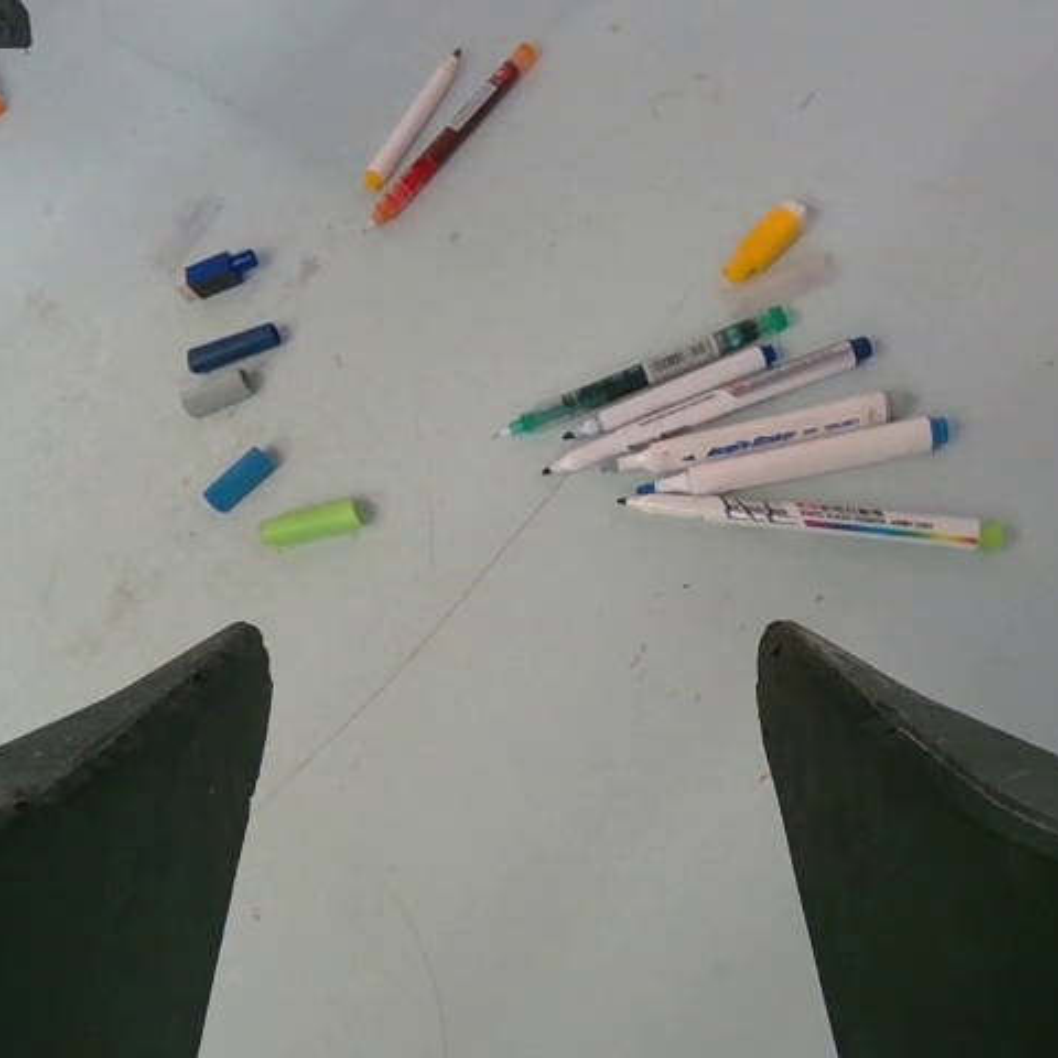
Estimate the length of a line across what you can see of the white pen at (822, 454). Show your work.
Physical size ≈ 11.2 cm
Edge pixels: (638, 492), (947, 430)
Apparent size = √((947 − 638)² + (492 − 430)²) = 315 px
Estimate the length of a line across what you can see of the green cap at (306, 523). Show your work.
Physical size ≈ 4.4 cm
Edge pixels: (260, 534), (361, 512)
Apparent size = √((361 − 260)² + (534 − 512)²) = 103 px
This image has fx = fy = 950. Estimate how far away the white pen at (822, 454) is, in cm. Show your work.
Distance = focal length × physical size / apparent size = 950 × 11.2 / 315 = 33.8 cm
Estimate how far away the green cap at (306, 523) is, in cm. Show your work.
Distance = focal length × physical size / apparent size = 950 × 4.4 / 103 = 40.6 cm
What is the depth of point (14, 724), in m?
0.392
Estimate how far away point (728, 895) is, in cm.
30.6
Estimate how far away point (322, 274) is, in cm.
44.0
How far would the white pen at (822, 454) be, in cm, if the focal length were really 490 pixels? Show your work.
Distance = focal length × physical size / apparent size = 490 × 11.2 / 315 = 17.4 cm
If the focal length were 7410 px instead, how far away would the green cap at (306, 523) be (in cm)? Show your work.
Distance = focal length × physical size / apparent size = 7410 × 4.4 / 103 = 316.5 cm
